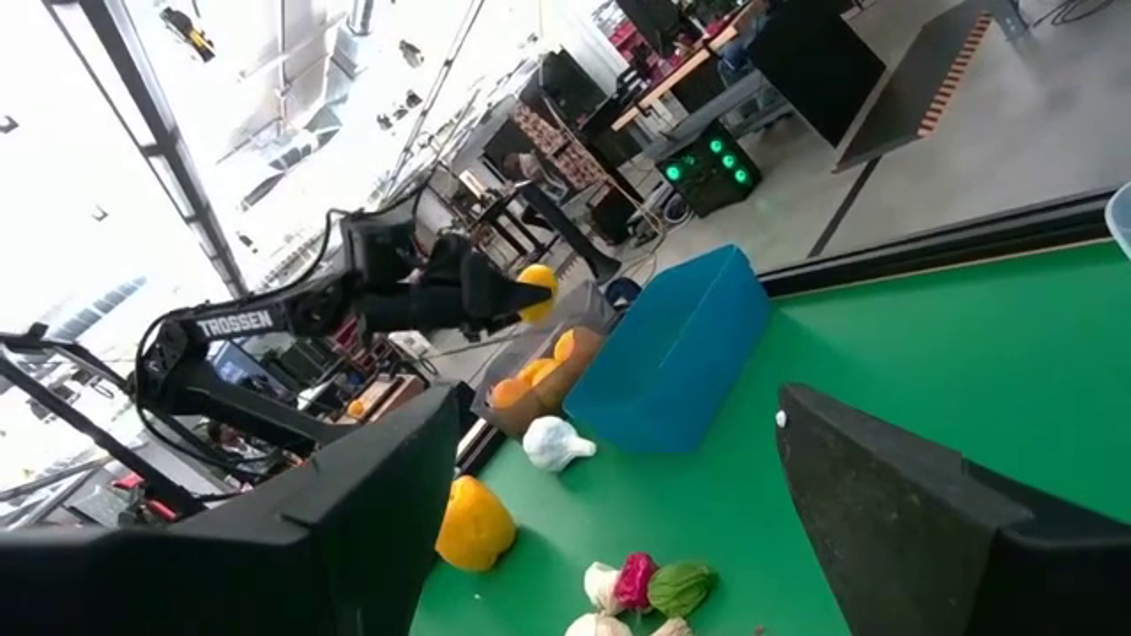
From the image, the width of the blue bin at (645, 398) is estimated at 19.3 cm.
The camera depth at the blue bin at (645, 398) is 42.7 cm.
